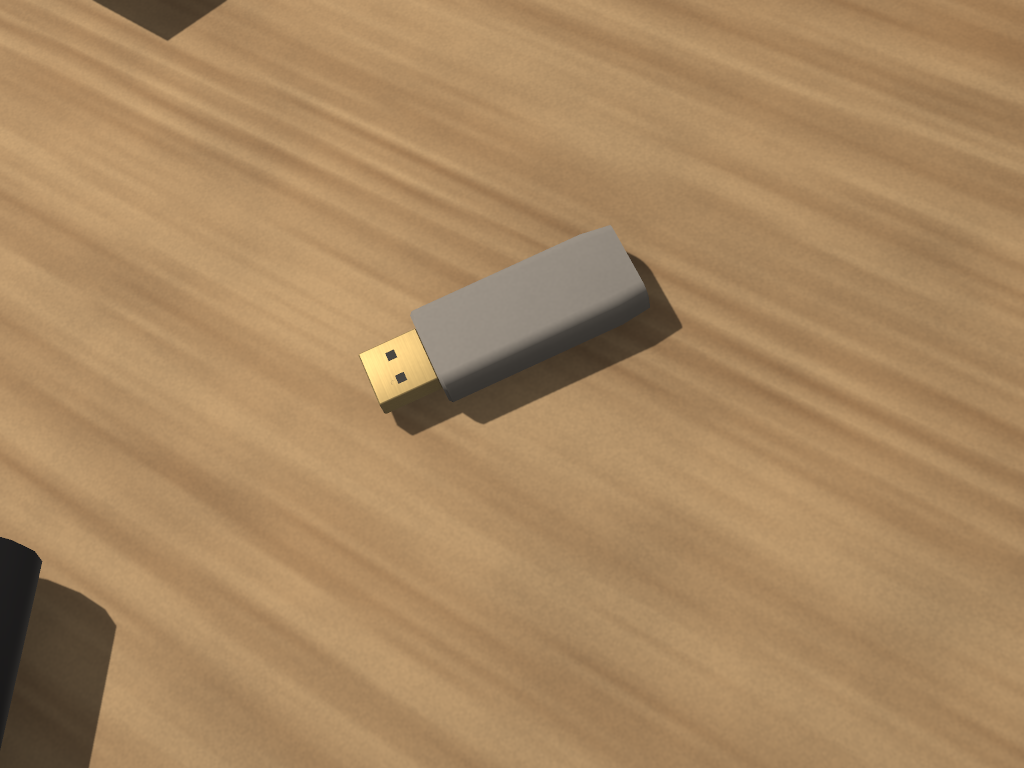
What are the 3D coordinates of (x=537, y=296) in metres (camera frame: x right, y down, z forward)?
(0.005, -0.016, 0.257)

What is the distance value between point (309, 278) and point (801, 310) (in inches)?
3.83

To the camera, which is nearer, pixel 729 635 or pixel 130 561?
pixel 729 635

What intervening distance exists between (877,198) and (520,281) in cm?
7.1

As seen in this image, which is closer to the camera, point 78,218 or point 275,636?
point 275,636

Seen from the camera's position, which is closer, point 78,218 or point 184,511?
point 184,511

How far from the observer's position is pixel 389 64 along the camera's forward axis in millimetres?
298

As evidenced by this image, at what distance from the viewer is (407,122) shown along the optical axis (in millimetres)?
290

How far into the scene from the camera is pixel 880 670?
22.6 centimetres

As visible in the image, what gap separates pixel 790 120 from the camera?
0.275m

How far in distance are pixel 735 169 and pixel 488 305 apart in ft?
0.190

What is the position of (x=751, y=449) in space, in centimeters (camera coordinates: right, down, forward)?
(4.3, 1.2, 24.7)

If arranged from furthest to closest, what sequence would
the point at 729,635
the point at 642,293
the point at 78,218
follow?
the point at 78,218 > the point at 642,293 > the point at 729,635

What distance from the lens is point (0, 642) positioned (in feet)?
0.775

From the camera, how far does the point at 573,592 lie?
9.47 inches

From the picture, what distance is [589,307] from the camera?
254 mm

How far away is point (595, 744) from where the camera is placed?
0.229 metres

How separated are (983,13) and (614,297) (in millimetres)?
100

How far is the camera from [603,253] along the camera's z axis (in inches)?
10.17

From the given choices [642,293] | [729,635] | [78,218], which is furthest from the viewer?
[78,218]

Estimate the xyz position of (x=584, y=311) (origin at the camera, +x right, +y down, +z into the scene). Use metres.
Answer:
(0.013, -0.013, 0.254)

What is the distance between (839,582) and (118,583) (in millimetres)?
130
